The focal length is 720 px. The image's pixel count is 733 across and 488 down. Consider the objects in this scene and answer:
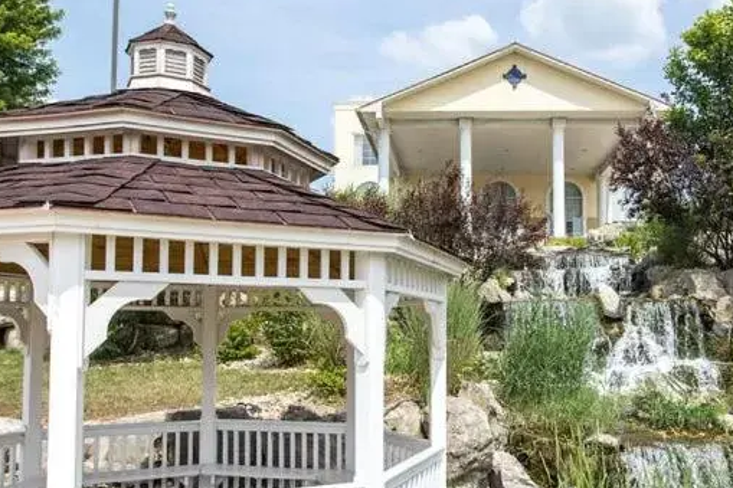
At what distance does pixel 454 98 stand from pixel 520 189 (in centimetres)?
712

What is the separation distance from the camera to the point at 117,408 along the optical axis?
30.5 feet

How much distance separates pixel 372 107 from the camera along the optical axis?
2183 centimetres

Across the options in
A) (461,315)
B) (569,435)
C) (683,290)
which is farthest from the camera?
(683,290)

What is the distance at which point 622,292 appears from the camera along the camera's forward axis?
1462 centimetres

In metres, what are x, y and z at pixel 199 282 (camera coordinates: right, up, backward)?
(-0.86, -0.22, -3.90)

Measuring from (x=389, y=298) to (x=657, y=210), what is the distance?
11207 millimetres

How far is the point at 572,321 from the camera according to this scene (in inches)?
386

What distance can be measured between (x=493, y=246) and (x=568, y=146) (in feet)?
36.9

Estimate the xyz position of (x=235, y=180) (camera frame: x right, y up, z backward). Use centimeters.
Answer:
(-81, 39, -478)

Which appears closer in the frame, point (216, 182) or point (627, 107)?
point (216, 182)

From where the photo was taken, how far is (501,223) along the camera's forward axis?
13932 mm

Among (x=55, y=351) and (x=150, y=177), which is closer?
(x=55, y=351)

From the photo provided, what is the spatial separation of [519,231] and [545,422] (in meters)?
6.24

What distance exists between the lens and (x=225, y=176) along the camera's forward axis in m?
4.86

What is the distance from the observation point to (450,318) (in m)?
9.57

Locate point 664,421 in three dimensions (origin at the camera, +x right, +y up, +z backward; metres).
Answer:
(3.87, -2.30, -8.78)

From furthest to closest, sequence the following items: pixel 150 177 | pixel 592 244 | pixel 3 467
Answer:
pixel 592 244, pixel 3 467, pixel 150 177

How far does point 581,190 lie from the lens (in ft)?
90.5

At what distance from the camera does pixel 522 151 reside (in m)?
24.9

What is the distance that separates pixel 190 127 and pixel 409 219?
8.32m

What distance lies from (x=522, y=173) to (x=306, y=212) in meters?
24.7

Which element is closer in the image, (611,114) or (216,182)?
(216,182)
